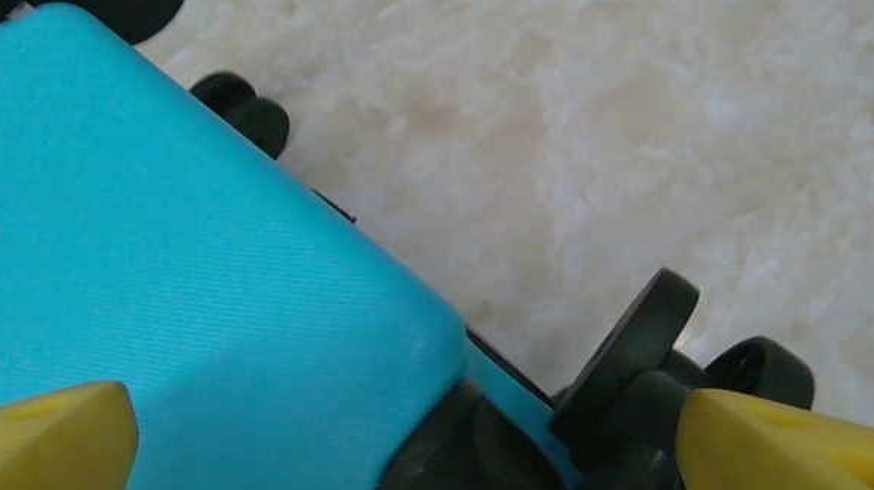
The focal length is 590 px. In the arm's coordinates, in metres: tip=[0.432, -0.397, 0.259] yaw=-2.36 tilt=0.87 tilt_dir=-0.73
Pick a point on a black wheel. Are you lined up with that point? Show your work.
Black wheel: pixel (636, 354)
Going straight down, the gripper lands at: (416, 427)
Gap right in the picture ≈ 0.056 m
Gap up in the picture ≈ 0.019 m
Picture right, in the arm's axes = (cos(yaw), sin(yaw)) = (cos(-2.36), sin(-2.36)) = (-0.710, -0.704)
Picture up, in the arm's axes = (-sin(yaw), cos(yaw)) = (0.704, -0.710)
Move = gap right * picture right + gap up * picture up = 0.056 * (-0.710, -0.704) + 0.019 * (0.704, -0.710) = (-0.026, -0.053) m
Target = tip + move = (0.432, -0.397) + (-0.026, -0.053) = (0.406, -0.450) m
Distance to move = sqrt((-0.026)^2 + (-0.053)^2) = 0.059 m
Lined up (within 0.02 m)? 0.059 >= 0.02, so no
